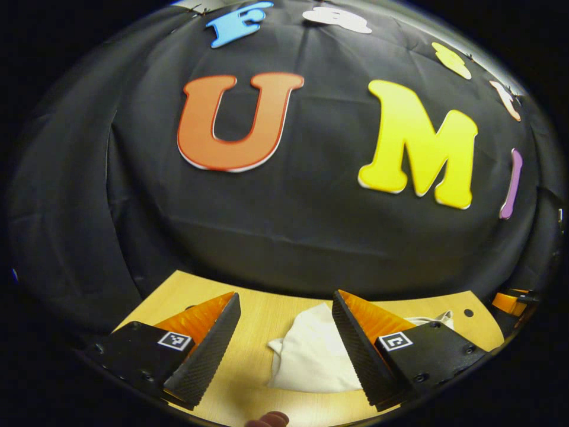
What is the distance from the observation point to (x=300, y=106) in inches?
12.75

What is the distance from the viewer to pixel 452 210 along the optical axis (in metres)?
0.34

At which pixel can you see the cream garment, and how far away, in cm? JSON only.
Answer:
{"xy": [307, 359], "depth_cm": 28.0}

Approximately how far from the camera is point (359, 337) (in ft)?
0.23

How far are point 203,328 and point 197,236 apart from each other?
0.40 meters

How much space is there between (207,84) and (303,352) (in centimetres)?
71.1

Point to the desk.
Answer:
(254, 362)

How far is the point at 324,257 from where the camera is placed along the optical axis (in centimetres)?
42.1

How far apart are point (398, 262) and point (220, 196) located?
18.67 inches

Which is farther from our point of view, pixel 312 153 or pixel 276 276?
pixel 276 276

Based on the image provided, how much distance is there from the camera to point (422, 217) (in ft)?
1.19

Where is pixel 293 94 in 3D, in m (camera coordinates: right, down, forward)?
(0.016, -0.277, 0.318)

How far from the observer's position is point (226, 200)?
39.7cm

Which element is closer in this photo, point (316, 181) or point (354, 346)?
point (354, 346)

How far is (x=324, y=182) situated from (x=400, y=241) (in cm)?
25.0

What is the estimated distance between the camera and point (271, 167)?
0.37m

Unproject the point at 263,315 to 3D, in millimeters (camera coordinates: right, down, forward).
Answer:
(-56, 291, 412)

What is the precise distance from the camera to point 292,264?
434 millimetres

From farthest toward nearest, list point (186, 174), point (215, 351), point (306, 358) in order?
point (186, 174), point (306, 358), point (215, 351)
